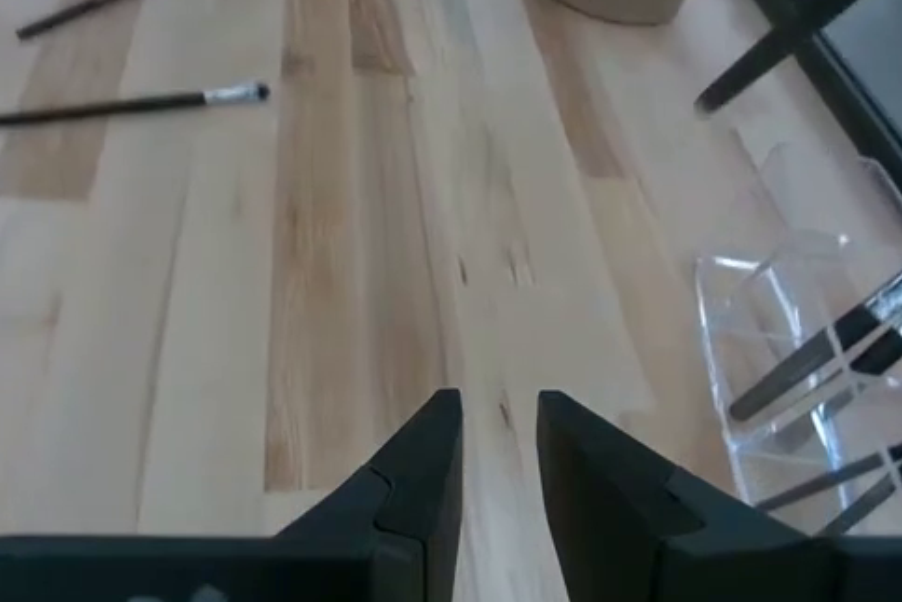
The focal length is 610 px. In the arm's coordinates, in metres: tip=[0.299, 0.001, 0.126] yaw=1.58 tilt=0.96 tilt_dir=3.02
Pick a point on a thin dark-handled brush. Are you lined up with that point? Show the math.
Thin dark-handled brush: pixel (246, 92)
Where the gripper would land if lowered straight down: (396, 564)
Offset right in the image: about -0.099 m
Offset up in the image: about 0.252 m
Image right, in the arm's axes = (cos(yaw), sin(yaw)) = (cos(1.58), sin(1.58)) = (-0.009, 1.000)
Image up, in the arm's axes = (-sin(yaw), cos(yaw)) = (-1.000, -0.009)
Move = offset right * image right + offset up * image up = -0.099 * (-0.009, 1.000) + 0.252 * (-1.000, -0.009) = (-0.251, -0.101) m
Target = tip + move = (0.299, 0.001) + (-0.251, -0.101) = (0.048, -0.100) m
Length of the move = sqrt((-0.251)^2 + (-0.101)^2) = 0.271 m
Lined up (within 0.02 m)? 0.271 >= 0.02, so no
